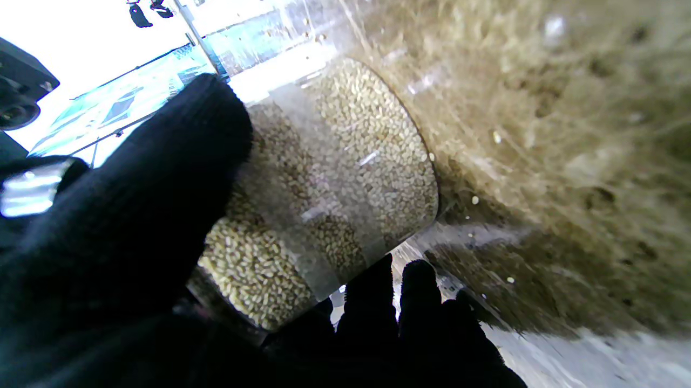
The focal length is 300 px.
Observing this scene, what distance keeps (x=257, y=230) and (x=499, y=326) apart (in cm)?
10.9

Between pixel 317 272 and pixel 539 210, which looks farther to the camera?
pixel 317 272

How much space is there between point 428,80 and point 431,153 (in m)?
0.025

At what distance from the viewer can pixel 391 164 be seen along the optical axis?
96mm

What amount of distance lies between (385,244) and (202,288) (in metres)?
0.061

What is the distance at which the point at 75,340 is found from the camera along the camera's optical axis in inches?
1.89

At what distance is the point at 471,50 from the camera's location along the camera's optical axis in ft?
0.204

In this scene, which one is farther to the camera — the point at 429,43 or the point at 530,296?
the point at 530,296

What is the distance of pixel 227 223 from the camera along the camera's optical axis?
0.081 meters

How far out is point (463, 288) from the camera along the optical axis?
0.440ft

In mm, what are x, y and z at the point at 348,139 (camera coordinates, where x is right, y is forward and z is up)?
(0, 93, 18)

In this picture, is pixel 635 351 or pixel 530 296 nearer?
pixel 635 351

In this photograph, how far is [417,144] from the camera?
0.096 m

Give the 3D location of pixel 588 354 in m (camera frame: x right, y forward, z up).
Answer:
(0.069, 0.084, -0.045)

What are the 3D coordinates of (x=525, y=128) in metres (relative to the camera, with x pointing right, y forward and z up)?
(0.037, 0.061, 0.015)

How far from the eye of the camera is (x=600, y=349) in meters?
0.078

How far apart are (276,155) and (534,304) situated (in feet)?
0.306

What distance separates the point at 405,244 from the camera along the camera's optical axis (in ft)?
0.576

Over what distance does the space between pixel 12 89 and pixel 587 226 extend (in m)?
0.207

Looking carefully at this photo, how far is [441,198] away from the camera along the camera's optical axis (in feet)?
0.349

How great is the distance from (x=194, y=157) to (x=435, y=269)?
121 mm
